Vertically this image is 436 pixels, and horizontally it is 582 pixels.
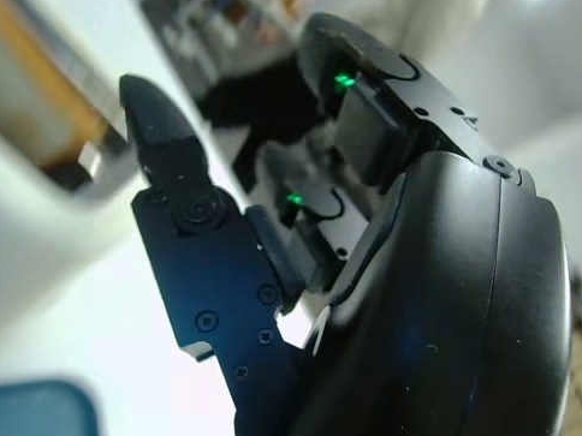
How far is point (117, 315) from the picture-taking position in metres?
0.330

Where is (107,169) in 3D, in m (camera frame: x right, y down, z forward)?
(-0.095, -0.025, 0.197)

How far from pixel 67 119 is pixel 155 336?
0.229 metres

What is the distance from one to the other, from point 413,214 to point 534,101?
408.5cm

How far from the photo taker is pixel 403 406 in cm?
5.1

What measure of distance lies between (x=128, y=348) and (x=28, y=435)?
0.097 meters

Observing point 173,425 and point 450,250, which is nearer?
point 450,250

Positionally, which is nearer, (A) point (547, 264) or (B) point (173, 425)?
(A) point (547, 264)

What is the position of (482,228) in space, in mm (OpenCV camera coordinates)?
(36, 2, 66)

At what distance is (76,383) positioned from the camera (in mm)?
273

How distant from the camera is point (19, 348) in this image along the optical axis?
0.846 feet

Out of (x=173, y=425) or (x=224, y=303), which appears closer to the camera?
(x=224, y=303)

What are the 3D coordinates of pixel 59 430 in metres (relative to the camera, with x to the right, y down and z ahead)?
(-0.159, 0.146, 0.250)

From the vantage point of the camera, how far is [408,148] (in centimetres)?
9.6

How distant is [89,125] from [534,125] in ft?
13.081

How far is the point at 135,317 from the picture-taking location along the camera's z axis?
34.4 centimetres

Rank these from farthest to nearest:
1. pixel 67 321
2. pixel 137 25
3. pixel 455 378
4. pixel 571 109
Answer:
pixel 571 109
pixel 137 25
pixel 67 321
pixel 455 378

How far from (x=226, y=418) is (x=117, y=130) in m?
0.312

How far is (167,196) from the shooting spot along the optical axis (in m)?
0.083

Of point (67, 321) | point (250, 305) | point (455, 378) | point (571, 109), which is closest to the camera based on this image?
point (455, 378)

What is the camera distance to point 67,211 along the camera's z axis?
0.519ft

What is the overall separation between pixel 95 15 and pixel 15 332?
1.455ft

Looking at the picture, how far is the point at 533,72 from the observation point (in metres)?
3.246
